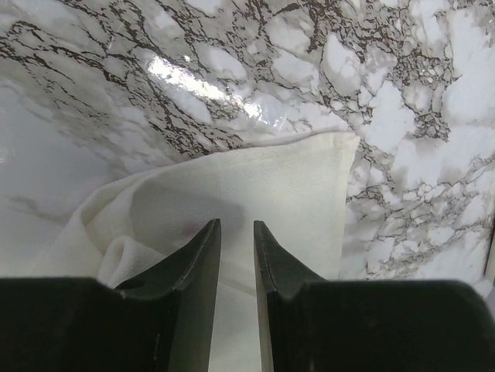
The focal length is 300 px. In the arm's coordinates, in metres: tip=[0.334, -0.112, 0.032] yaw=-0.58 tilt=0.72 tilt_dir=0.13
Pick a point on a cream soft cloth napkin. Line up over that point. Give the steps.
Cream soft cloth napkin: at (140, 217)
Where the gripper would land: (221, 215)
Gap right in the image: about -0.040 m
Gap up in the image: about 0.012 m
Image right, in the arm's axes = (cos(yaw), sin(yaw)) = (cos(-0.58), sin(-0.58)) = (0.836, -0.548)
Image up, in the arm's axes = (-sin(yaw), cos(yaw)) = (0.548, 0.836)
Move = gap right * image right + gap up * image up = -0.040 * (0.836, -0.548) + 0.012 * (0.548, 0.836) = (-0.027, 0.032) m
Target = tip + move = (0.334, -0.112) + (-0.027, 0.032) = (0.307, -0.080) m
Distance to move = sqrt((-0.027)^2 + 0.032^2) = 0.042 m
Already lined up (within 0.02 m)? 0.042 >= 0.02, so no
